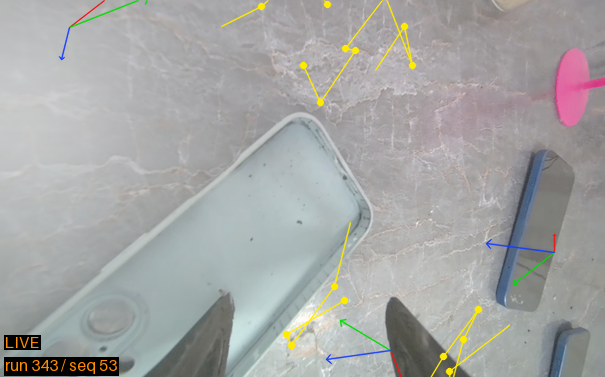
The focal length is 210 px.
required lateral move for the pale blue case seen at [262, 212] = left
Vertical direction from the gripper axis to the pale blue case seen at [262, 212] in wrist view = up
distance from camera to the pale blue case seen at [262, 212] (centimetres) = 10.5
